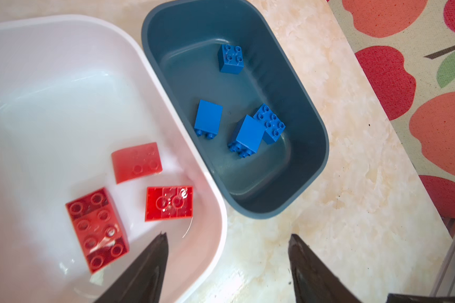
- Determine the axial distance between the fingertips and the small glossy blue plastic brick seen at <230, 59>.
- approximately 21.5 cm
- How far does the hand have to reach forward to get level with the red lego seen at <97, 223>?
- approximately 5.7 cm
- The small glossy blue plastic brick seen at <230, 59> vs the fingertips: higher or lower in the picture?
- higher
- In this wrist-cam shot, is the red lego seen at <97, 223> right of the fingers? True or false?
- false
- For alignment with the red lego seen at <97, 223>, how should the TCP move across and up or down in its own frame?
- left: 12.2 cm, down: 5.1 cm
